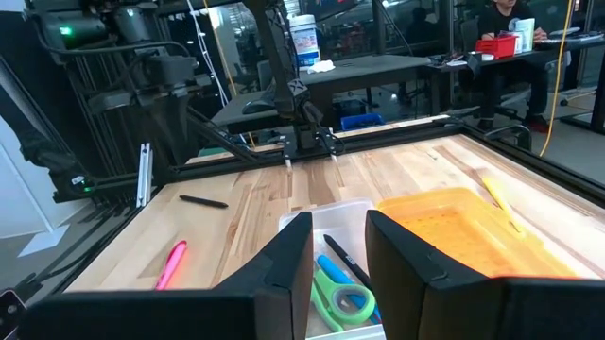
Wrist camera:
> In the wrist camera, up or down from the end effector centerline, how far is the blue pen @ (331, 268)? No need to be exact.
Down: 7 inches
> How far must the end effector move forward until its tips are level with the blue pen @ (331, 268)? No need to be exact.
Approx. 7 inches
